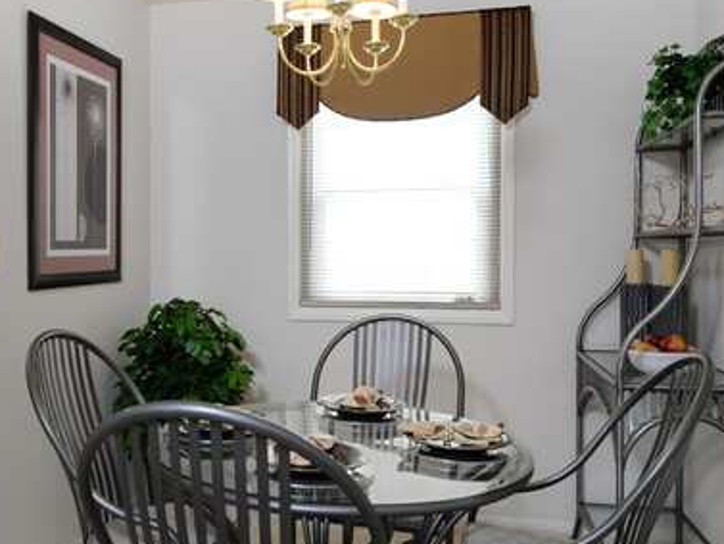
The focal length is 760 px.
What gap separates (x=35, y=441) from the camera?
2.75 meters

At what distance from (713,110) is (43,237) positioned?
7.92 feet

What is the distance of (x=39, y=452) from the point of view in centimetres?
278

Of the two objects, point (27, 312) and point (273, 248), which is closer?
point (27, 312)

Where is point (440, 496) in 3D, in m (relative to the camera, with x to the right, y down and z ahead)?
(0.16, 0.48, 1.64)

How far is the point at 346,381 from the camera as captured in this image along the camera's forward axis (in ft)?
12.0

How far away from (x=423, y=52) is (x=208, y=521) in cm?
250

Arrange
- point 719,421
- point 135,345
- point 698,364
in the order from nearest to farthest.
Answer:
1. point 698,364
2. point 719,421
3. point 135,345

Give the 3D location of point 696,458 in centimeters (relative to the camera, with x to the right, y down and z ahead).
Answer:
(127, 72, 311)

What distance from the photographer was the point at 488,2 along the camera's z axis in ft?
11.4

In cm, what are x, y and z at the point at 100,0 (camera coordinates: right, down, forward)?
(-114, -118, 324)

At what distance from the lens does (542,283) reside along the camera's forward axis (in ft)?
11.4

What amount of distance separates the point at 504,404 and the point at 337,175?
130cm

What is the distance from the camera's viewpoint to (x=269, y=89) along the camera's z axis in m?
3.66

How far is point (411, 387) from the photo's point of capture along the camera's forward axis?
3148 millimetres

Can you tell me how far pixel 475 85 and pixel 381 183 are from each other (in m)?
0.61

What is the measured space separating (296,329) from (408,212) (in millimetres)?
767

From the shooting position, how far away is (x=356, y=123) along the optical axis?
3.63m

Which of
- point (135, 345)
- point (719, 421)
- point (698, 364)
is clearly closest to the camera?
point (698, 364)

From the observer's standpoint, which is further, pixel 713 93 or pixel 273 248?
pixel 273 248

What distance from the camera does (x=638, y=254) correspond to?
10.4 ft

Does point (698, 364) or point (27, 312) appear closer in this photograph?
point (698, 364)

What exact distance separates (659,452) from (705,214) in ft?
4.56
